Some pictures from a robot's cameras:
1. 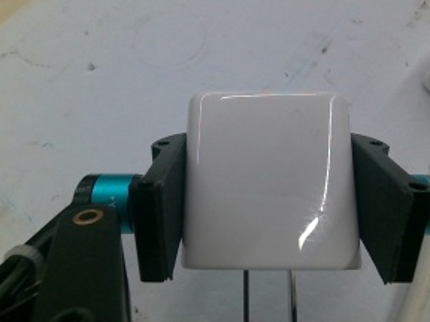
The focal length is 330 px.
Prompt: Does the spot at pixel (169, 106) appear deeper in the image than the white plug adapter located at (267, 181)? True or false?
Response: true

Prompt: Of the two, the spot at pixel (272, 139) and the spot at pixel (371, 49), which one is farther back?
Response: spot at pixel (371, 49)

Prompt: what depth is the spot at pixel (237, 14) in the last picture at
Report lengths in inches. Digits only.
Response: 8.5

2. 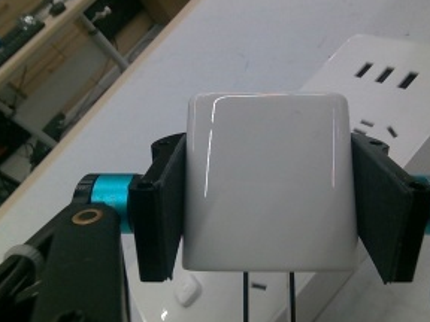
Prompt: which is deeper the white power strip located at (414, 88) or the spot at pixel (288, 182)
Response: white power strip located at (414, 88)

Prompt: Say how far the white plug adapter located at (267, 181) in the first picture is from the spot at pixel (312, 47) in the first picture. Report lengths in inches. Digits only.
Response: 5.9

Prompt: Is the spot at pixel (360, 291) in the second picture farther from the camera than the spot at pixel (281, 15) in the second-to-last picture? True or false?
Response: false

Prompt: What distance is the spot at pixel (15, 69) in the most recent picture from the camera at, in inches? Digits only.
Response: 47.2

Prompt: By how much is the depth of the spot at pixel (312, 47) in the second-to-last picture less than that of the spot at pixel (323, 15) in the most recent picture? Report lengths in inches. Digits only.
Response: 4.0

